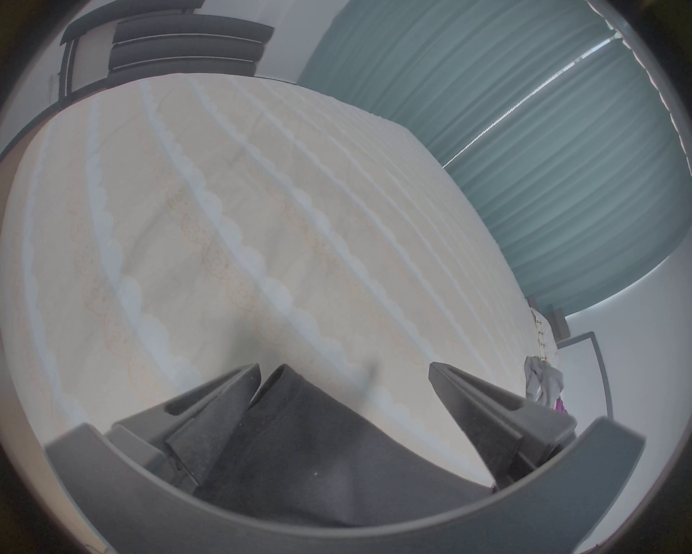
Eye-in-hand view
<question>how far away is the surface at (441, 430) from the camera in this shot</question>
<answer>Estimated at 150 mm.</answer>
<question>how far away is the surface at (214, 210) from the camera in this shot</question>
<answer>Estimated at 118 mm.</answer>
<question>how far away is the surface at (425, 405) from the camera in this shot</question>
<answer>Estimated at 154 mm.</answer>
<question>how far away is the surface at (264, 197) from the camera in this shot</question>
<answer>Estimated at 149 mm.</answer>
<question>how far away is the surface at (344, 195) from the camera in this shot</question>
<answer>Estimated at 215 mm.</answer>
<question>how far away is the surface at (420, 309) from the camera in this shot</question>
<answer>Estimated at 208 mm.</answer>
